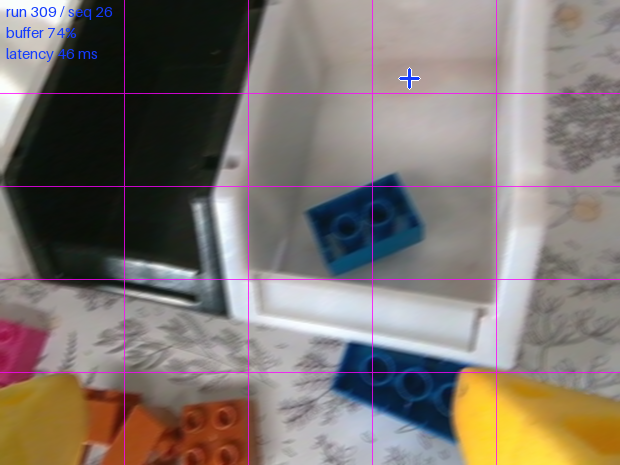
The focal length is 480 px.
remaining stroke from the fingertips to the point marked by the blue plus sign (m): 0.22
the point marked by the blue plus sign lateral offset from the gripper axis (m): 0.09 to the right
